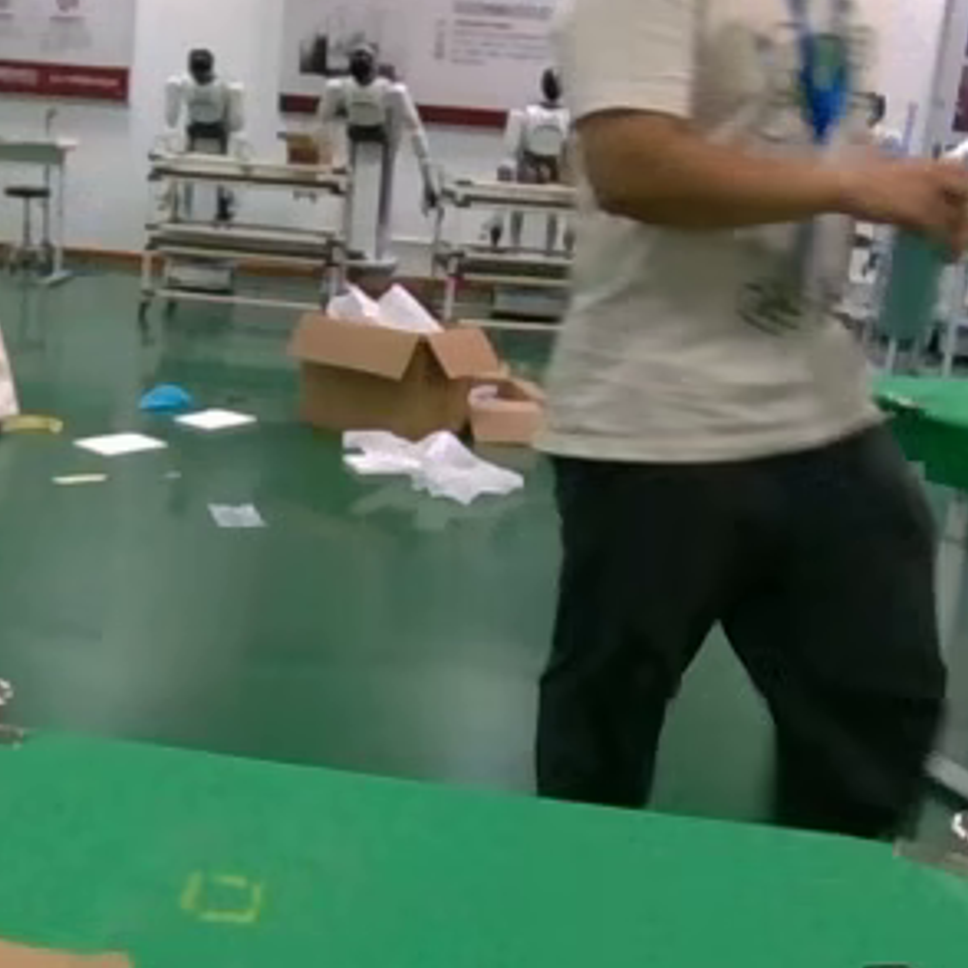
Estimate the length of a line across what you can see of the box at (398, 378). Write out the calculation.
Actual size ≈ 61.0 cm
Opposite edges: (302, 372), (473, 384)
Size in pixels = √((473 - 302)² + (384 - 372)²) = 171 px
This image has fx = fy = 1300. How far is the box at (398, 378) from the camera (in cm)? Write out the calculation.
Distance = focal length × actual size / size in pixels = 1300 × 61.0 / 171 = 463.7 cm
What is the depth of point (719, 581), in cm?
141.8
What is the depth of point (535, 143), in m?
6.17
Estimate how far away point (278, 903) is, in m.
0.65
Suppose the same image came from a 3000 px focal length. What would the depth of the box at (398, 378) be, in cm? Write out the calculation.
Distance = focal length × actual size / size in pixels = 3000 × 61.0 / 171 = 1070.2 cm
